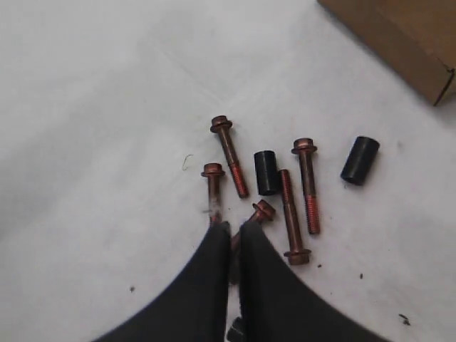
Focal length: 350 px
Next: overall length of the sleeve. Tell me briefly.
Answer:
Best guess, 0.037 m.
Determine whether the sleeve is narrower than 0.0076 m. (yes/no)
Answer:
No.
